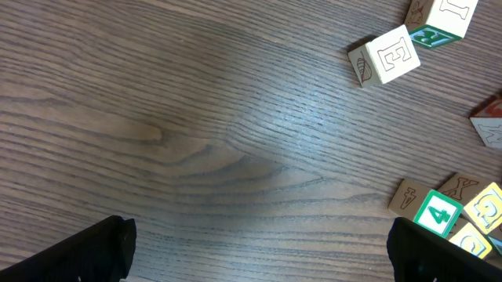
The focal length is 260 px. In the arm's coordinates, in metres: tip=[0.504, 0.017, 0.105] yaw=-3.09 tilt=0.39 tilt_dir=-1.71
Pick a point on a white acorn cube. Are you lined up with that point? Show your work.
White acorn cube: at (384, 59)
Spot straight below the gripper: (240, 174)
Gap right in the picture ≈ 0.097 m
Gap up in the picture ≈ 0.085 m
Picture right, in the arm's axes = (cos(yaw), sin(yaw)) = (cos(-3.09), sin(-3.09)) = (-0.999, -0.052)
Picture up, in the arm's axes = (-sin(yaw), cos(yaw)) = (0.052, -0.999)
Move = gap right · picture right + gap up · picture up = 0.097 · (-0.999, -0.052) + 0.085 · (0.052, -0.999) = (-0.092, -0.090) m
New position = tip + move = (0.504, 0.017) + (-0.092, -0.090) = (0.412, -0.073) m
Distance to move = √((-0.092)² + (-0.090)²) = 0.129 m
Lined up (within 0.02 m)? 0.129 ≥ 0.02, so no
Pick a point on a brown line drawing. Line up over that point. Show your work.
Brown line drawing: at (410, 196)
Spot straight below the gripper: (240, 174)
Gap right in the picture ≈ 0.131 m
Gap up in the picture ≈ -0.015 m
Picture right, in the arm's axes = (cos(yaw), sin(yaw)) = (cos(-3.09), sin(-3.09)) = (-0.999, -0.052)
Picture up, in the arm's axes = (-sin(yaw), cos(yaw)) = (0.052, -0.999)
Move = gap right · picture right + gap up · picture up = 0.131 · (-0.999, -0.052) + (-0.015) · (0.052, -0.999) = (-0.132, 0.008) m
New position = tip + move = (0.504, 0.017) + (-0.132, 0.008) = (0.372, 0.025) m
Distance to move = √((-0.132)² + 0.008²) = 0.132 m
Lined up before moving (within 0.02 m)? 0.132 ≥ 0.02, so no
